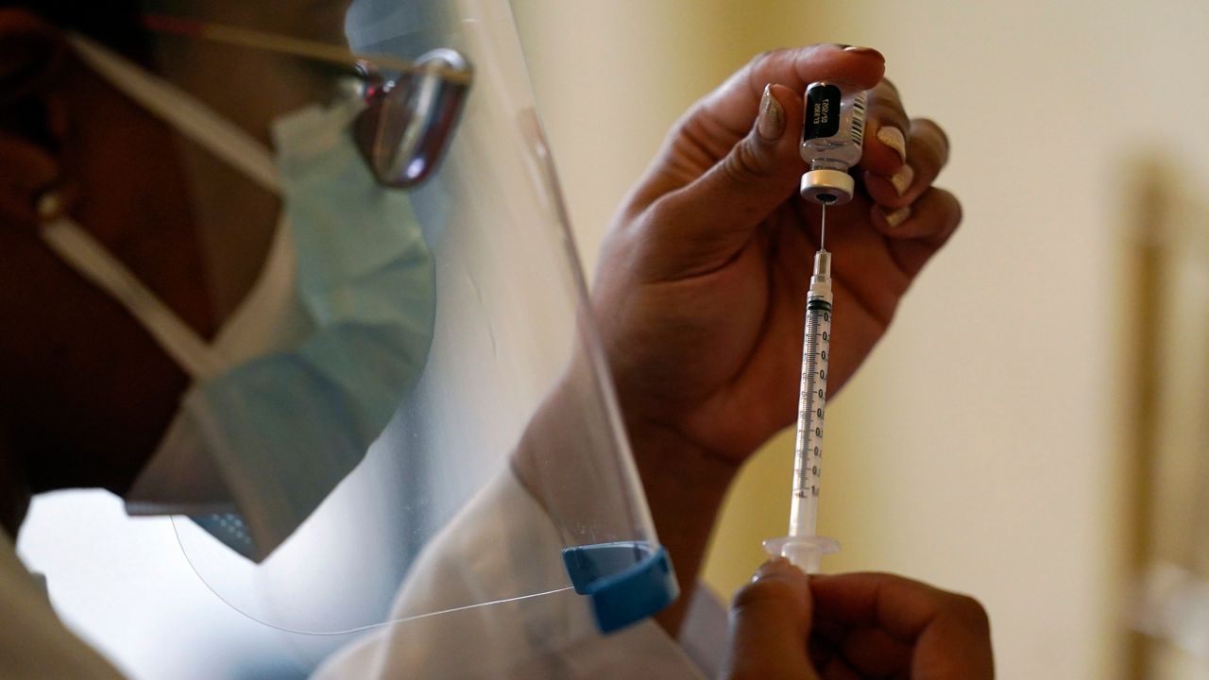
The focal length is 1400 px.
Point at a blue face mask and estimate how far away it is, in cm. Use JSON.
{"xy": [283, 330], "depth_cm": 33.1}
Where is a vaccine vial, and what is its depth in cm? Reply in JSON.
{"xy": [832, 141], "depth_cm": 37.8}
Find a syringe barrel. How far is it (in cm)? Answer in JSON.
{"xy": [811, 400], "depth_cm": 40.5}
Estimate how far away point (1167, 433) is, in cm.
50.6
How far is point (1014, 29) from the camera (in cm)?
56.5
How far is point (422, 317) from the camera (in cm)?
35.1
